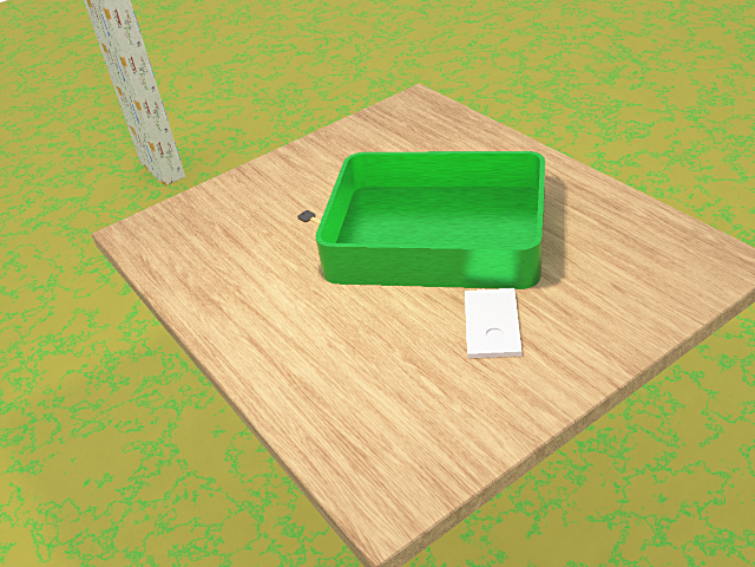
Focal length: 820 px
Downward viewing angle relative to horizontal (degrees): 40 degrees
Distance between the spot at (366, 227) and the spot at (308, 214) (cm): 11.2 centimetres
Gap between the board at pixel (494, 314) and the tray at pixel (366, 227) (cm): 0.7 centimetres
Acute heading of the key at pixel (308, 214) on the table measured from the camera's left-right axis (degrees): 44 degrees
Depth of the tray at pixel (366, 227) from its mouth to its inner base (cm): 6.3 centimetres
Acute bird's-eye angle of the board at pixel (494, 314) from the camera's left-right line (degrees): 87 degrees
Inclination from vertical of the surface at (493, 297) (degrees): 90 degrees
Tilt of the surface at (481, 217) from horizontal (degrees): 0 degrees
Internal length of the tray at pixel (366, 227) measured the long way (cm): 30.5 centimetres
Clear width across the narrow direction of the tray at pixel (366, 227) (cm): 23.6 centimetres
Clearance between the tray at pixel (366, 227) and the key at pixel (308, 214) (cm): 2.4 centimetres
